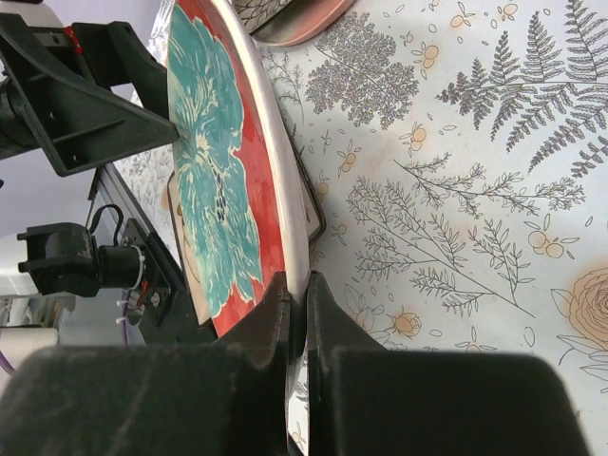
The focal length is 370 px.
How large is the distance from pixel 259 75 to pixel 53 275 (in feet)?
1.50

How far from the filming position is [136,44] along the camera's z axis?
0.33 m

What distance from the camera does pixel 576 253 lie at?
195 mm

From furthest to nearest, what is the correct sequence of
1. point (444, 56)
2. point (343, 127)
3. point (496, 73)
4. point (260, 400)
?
point (343, 127) → point (444, 56) → point (496, 73) → point (260, 400)

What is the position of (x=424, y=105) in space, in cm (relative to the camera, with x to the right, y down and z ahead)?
(8.6, -9.0, 26.5)

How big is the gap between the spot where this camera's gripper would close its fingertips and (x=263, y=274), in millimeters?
54

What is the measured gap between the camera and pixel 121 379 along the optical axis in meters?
0.03

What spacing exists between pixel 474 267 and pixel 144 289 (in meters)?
0.46

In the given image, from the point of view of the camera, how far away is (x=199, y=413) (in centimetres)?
3.1

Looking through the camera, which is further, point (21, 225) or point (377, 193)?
point (21, 225)

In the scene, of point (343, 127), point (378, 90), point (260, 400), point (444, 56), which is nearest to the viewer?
point (260, 400)

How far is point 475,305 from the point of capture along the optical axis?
22.9cm

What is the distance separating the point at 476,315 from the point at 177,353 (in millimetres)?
230

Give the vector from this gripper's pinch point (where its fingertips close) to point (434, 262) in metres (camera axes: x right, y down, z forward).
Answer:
(0.089, 0.001, 0.100)

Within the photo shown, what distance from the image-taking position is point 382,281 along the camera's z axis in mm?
276

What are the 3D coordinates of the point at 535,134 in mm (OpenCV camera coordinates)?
(134, -57, 214)

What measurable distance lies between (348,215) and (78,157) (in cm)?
20.2

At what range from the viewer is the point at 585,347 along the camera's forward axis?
189 millimetres

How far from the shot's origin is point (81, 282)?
0.47 meters

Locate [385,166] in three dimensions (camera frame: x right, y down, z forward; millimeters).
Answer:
(61, -50, 283)

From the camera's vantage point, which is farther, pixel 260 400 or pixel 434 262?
pixel 434 262

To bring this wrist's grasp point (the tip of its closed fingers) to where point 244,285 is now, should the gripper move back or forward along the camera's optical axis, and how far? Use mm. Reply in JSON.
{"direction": "forward", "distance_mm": 80}

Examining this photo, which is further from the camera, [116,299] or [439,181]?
[116,299]

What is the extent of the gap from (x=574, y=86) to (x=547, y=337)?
13.8cm

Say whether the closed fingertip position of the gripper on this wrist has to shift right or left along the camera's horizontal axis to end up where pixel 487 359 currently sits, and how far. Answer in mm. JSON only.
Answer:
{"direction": "right", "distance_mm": 18}

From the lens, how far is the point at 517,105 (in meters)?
0.22

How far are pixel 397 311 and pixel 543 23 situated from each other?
0.20 metres
